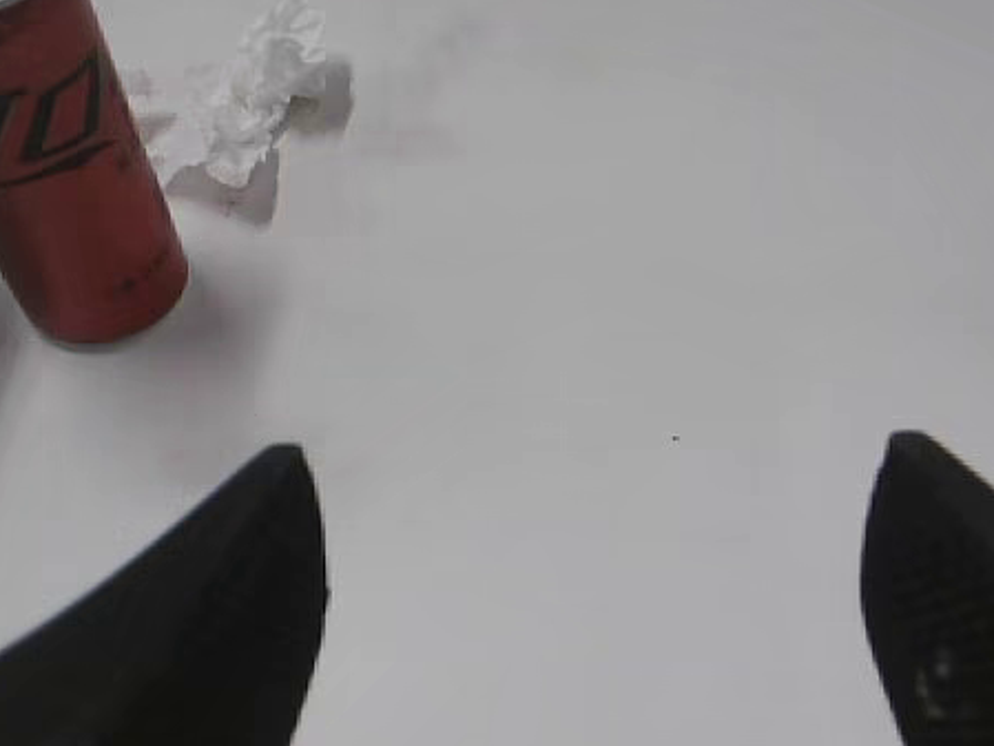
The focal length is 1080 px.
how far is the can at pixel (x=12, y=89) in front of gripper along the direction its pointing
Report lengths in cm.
19.2 centimetres from the fingertips.
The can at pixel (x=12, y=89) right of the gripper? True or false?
False
